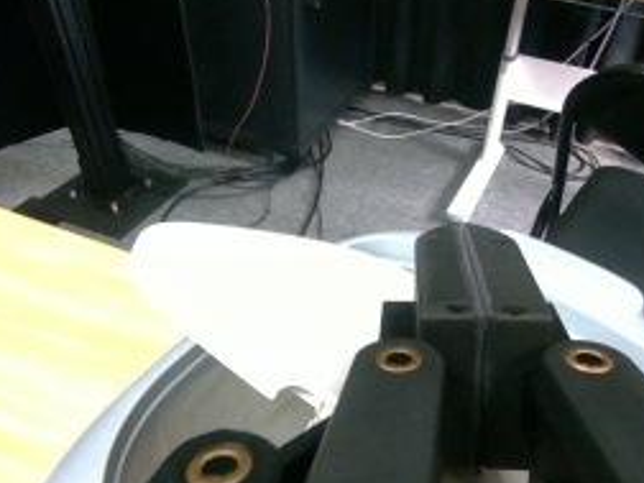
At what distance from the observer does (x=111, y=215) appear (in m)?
1.597

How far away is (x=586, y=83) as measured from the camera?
669mm

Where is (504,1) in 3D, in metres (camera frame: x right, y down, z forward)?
(0.609, -0.802, 1.784)

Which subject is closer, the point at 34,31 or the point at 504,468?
the point at 504,468

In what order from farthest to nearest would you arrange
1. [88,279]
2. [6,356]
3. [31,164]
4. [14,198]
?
[31,164] > [14,198] > [88,279] > [6,356]

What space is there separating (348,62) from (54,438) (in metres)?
1.666

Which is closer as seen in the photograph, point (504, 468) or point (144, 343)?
point (504, 468)

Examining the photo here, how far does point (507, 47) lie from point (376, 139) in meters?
0.581

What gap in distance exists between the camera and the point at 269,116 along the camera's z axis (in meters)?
1.656

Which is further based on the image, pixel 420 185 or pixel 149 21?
pixel 420 185

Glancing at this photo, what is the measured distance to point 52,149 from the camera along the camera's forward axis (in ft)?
6.111

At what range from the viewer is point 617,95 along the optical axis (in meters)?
0.645

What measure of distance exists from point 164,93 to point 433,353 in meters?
1.630

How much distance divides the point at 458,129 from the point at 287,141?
703 millimetres

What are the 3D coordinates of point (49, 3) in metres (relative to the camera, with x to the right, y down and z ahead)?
(-0.584, -0.519, 1.312)

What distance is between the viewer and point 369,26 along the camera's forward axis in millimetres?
1987

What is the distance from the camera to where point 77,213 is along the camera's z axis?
5.281 feet

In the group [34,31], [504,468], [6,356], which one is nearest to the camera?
[504,468]

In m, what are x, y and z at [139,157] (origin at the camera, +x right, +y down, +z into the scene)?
(-0.506, -0.238, 1.665)

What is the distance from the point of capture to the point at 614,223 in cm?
91.4

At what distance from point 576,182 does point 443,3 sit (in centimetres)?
76.8

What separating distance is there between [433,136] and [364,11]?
0.487m

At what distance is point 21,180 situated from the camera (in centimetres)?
174.2
